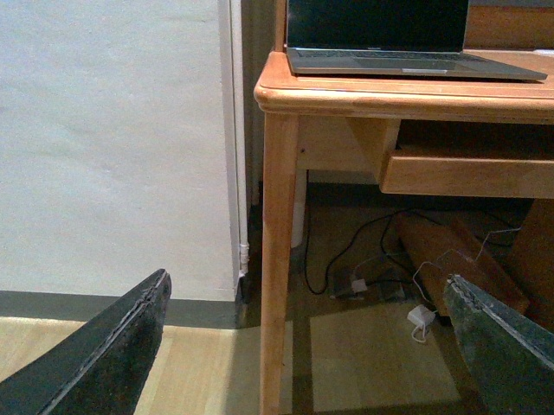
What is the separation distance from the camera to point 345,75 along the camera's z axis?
402 millimetres

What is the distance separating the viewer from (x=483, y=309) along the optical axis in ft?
0.275

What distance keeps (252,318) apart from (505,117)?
854 mm

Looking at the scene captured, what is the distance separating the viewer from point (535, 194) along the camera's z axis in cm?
37.2

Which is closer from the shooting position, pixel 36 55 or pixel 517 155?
pixel 517 155

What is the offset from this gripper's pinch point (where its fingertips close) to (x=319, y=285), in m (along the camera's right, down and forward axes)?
(0.138, 0.228, 1.071)

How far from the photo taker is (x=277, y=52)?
600 millimetres

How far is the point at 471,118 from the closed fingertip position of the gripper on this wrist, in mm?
331

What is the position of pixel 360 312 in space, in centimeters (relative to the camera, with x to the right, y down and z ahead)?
(26.2, 31.3, 107.5)

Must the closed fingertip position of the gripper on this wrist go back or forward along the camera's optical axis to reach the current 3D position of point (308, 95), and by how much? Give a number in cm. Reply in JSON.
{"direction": "forward", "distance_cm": 24.1}

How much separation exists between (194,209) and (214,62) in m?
0.321

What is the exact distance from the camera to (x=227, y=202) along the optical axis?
2.560 feet

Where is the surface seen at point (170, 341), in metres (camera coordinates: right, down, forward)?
(-0.293, 0.360, 0.953)

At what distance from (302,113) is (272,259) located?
0.685 ft

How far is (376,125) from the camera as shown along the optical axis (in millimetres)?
399

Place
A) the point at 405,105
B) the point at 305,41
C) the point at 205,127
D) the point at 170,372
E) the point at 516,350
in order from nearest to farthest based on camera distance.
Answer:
the point at 516,350 < the point at 405,105 < the point at 305,41 < the point at 205,127 < the point at 170,372

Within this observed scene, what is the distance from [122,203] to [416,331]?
2.884ft

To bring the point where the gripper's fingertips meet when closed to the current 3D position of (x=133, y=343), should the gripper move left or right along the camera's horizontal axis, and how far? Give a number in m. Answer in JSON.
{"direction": "left", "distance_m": 0.042}

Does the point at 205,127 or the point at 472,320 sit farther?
the point at 205,127

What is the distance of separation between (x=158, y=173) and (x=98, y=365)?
713 mm

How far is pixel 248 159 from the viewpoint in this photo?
2.798ft

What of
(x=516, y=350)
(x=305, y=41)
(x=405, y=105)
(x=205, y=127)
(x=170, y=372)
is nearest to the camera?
(x=516, y=350)

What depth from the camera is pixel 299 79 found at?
384mm

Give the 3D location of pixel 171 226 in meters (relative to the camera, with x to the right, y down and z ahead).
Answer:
(-0.246, 0.035, 0.811)

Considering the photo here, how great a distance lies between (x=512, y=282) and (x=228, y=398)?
0.933 meters

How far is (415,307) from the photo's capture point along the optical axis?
1.096m

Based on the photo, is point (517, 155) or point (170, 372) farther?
point (170, 372)
